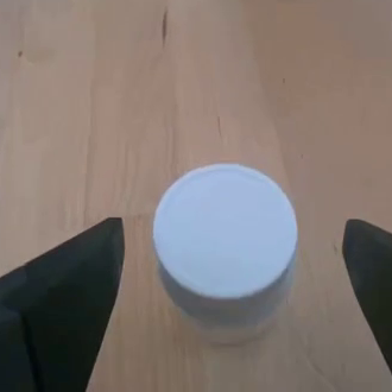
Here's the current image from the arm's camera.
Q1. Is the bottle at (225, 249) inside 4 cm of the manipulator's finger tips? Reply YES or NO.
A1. YES.

